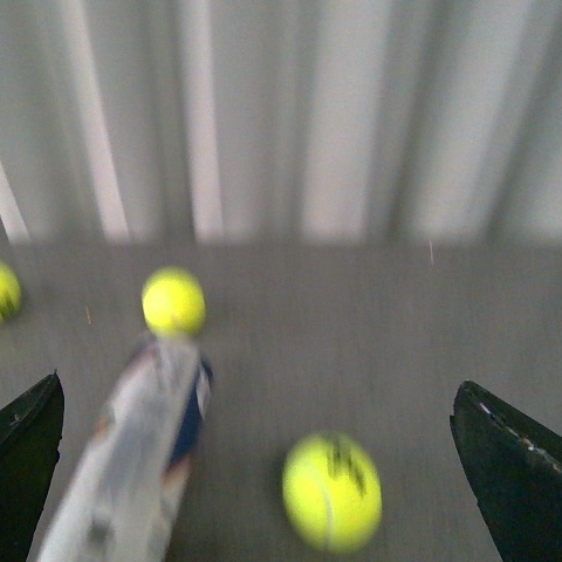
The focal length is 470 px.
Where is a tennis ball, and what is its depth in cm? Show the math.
Position in the image: (330, 477)
Opposite edges: (283, 494), (381, 494)
Size in the image = 381 − 283 = 98 px
True size ≈ 6.6 cm
Depth = focal length × true size / size in the image = 470 × 6.6 / 98 = 31.7 cm
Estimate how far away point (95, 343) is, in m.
0.529
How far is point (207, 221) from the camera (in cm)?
69.1
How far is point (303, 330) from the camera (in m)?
0.539
